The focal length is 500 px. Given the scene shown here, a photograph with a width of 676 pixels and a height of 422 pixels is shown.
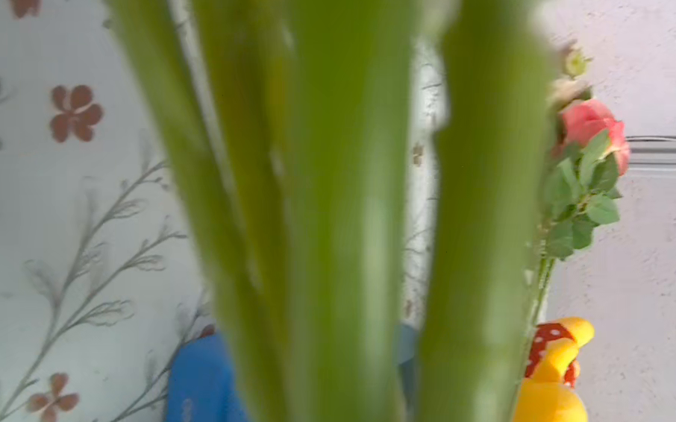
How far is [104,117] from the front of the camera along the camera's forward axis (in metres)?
0.150

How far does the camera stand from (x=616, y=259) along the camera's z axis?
751 millimetres

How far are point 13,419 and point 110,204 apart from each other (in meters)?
0.057

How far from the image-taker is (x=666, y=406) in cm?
66.5

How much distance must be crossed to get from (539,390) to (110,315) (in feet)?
1.528

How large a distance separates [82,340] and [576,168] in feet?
1.620

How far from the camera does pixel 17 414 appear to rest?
0.452 feet

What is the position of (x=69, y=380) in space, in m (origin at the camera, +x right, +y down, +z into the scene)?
(-0.075, 0.044, 0.148)

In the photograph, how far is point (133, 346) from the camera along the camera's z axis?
0.163m

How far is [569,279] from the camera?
77.7cm

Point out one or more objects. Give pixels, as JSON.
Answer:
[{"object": "stems", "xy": [345, 134]}]

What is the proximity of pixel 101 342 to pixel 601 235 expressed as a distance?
0.785 metres

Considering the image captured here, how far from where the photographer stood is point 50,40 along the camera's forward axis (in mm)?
137

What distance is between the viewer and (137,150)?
0.523 feet

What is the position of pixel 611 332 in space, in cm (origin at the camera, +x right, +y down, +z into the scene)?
(40.7, 16.8, 72.7)
